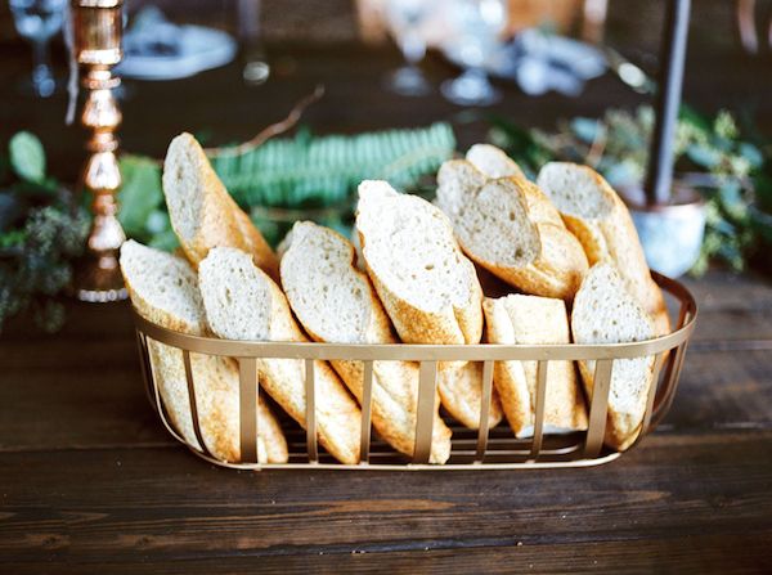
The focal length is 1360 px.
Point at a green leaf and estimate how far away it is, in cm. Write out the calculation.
Location: (139, 194)
Endpoints: (137, 238), (142, 157)
Size in pixels = sqrt((142 - 137)^2 + (238 - 157)^2) = 81 px
Actual size: about 6.9 cm
Distance from the camera = focal length * actual size / size in pixels = 1360 * 6.9 / 81 = 115.9 cm
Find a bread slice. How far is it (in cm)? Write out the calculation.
Location: (355, 322)
Endpoints: (294, 227), (432, 461)
Size in pixels = sqrt((432 - 294)^2 + (461 - 227)^2) = 272 px
Actual size: about 16.7 cm
Distance from the camera = focal length * actual size / size in pixels = 1360 * 16.7 / 272 = 83.5 cm
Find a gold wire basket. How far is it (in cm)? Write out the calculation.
Location: (427, 358)
Endpoints: (149, 396), (674, 392)
Size in pixels = sqrt((674 - 149)^2 + (396 - 392)^2) = 525 px
Actual size: about 32.9 cm
Distance from the camera = focal length * actual size / size in pixels = 1360 * 32.9 / 525 = 85.2 cm
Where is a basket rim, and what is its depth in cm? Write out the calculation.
Location: (429, 349)
Endpoints: (143, 333), (691, 333)
Size in pixels = 691 - 143 = 548 px
Actual size: about 32.6 cm
Distance from the camera = focal length * actual size / size in pixels = 1360 * 32.6 / 548 = 80.9 cm
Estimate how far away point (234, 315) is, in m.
0.82
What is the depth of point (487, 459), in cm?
88.1
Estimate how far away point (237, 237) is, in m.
0.88
